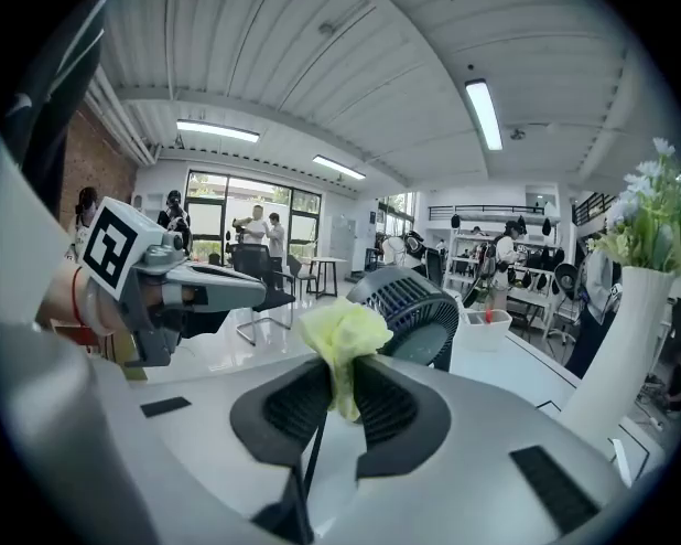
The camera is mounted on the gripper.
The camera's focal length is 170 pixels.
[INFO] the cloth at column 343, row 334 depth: 9.8 cm
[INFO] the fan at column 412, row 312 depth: 15.3 cm
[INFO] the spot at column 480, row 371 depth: 25.5 cm
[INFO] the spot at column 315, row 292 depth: 328.7 cm
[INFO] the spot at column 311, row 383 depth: 8.4 cm
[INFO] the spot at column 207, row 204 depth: 299.3 cm
